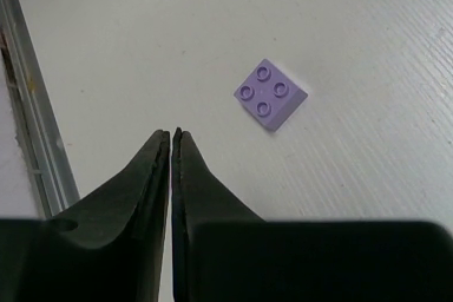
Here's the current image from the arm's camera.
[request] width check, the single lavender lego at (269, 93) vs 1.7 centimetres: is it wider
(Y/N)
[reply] Y
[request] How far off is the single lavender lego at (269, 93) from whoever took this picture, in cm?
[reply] 28.6 centimetres
